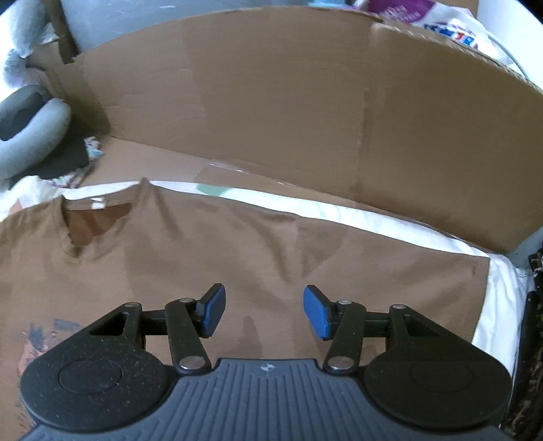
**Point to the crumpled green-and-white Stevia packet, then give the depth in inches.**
I don't see the crumpled green-and-white Stevia packet anywhere in the frame.

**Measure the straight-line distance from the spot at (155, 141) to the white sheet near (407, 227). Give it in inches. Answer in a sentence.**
The segment joining the spot at (155, 141) and the white sheet near (407, 227) has a length of 16.1 in.

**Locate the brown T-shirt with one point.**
(217, 258)

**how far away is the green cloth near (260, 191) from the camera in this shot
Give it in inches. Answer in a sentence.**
I don't see the green cloth anywhere in the frame.

